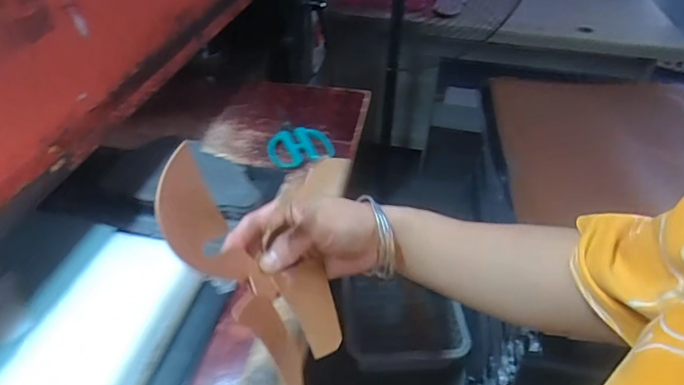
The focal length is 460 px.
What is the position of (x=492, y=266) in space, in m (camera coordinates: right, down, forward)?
(0.115, 0.057, 0.352)

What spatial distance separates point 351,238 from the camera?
1.114 ft

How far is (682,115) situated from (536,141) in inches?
19.87

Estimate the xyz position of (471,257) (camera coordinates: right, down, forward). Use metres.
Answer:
(0.099, 0.050, 0.355)

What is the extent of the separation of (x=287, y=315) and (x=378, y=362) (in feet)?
3.41

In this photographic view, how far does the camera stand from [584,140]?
67.88 inches

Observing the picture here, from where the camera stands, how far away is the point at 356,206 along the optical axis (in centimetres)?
35.7

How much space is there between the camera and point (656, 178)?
1741 mm

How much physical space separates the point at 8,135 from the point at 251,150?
0.30 meters

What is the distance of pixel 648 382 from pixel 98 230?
459 millimetres

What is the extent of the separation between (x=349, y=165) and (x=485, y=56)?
51.16 inches

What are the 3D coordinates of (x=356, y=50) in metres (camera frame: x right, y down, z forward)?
(0.038, -0.390, 1.265)

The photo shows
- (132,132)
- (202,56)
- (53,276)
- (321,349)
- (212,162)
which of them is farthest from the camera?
(202,56)

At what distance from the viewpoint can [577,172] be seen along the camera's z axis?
1.76 m

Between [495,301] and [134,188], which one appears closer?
[495,301]

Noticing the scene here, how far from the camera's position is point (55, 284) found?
0.41 m

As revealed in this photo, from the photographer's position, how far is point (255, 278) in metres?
0.32

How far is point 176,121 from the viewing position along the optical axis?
742 millimetres

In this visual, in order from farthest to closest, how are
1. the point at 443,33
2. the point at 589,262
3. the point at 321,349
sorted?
the point at 443,33, the point at 321,349, the point at 589,262

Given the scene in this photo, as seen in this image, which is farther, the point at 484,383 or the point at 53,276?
the point at 484,383

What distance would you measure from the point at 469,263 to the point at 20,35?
421 mm

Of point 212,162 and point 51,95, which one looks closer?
point 51,95

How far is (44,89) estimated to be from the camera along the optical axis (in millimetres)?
427
